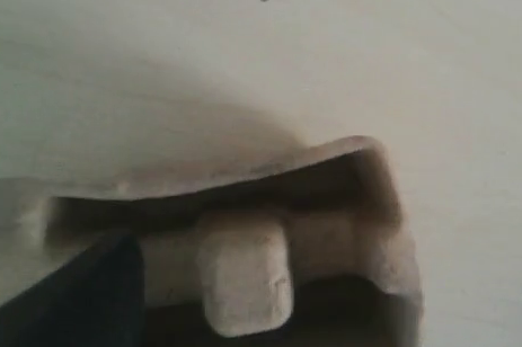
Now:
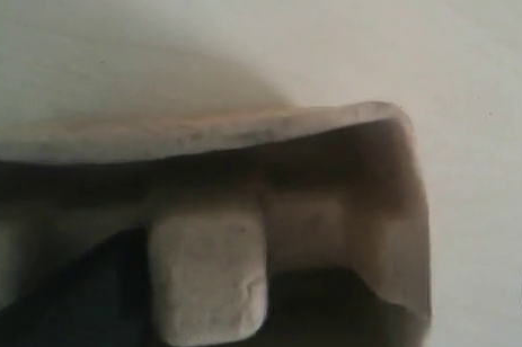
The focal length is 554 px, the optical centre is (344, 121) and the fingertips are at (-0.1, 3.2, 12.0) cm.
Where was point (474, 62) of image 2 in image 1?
[479, 108]
